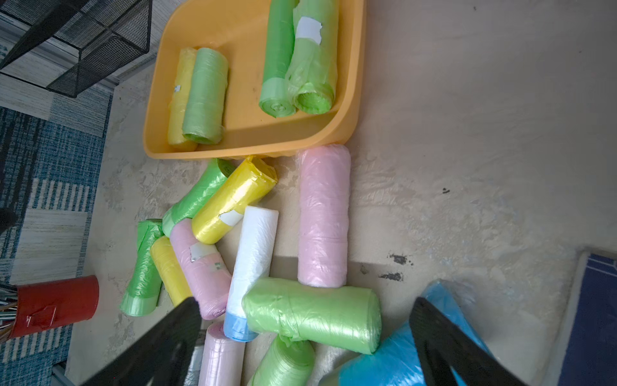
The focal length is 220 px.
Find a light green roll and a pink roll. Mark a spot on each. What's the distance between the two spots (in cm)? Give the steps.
Light green roll: at (311, 73), depth ≈ 23.4 cm
Pink roll: at (326, 161), depth ≈ 22.2 cm
Gap across the image ≈ 9.2 cm
Depth gap = 23.4 − 22.2 = 1.2 cm
Total distance = √(gap across the image² + depth gap²) = √(9.2² + 1.2²) = 9.3 cm
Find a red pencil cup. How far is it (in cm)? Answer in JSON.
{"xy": [56, 303], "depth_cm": 43.9}
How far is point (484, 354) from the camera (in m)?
0.065
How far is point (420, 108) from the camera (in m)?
0.231
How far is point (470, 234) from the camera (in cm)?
20.0
